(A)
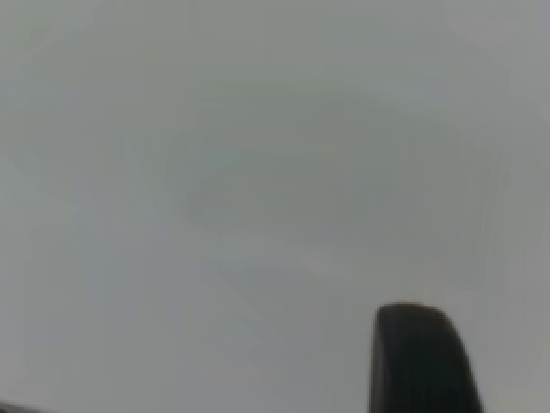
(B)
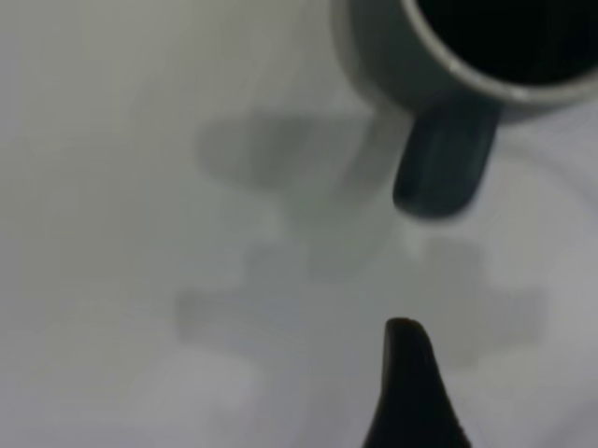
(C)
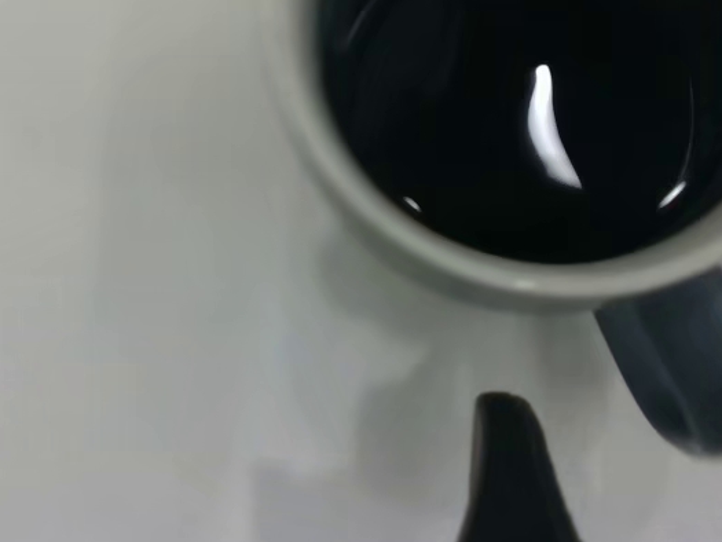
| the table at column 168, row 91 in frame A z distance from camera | 534 mm. |
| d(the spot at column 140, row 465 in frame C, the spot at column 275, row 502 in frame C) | 39 mm. |
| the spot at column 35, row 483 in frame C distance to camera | 238 mm. |
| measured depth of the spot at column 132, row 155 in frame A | 521 mm. |
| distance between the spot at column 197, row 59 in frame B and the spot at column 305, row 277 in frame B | 112 mm. |
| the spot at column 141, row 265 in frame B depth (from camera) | 275 mm. |
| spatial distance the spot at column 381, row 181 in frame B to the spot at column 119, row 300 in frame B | 138 mm. |
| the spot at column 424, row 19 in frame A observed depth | 554 mm. |
